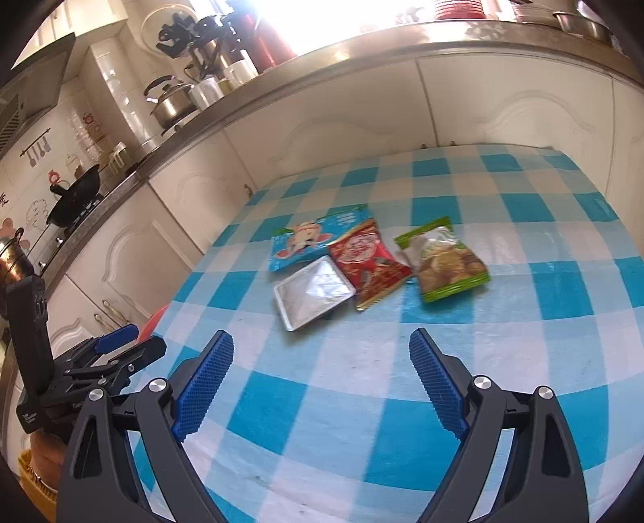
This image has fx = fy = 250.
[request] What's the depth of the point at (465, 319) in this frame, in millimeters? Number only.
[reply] 153
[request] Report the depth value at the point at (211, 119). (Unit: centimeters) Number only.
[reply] 41
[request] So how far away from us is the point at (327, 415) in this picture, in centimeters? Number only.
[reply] 14
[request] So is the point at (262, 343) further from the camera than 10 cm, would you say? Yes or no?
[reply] Yes
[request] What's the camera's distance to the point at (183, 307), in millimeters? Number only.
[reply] 297
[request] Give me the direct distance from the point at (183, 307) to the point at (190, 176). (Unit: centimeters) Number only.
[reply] 45
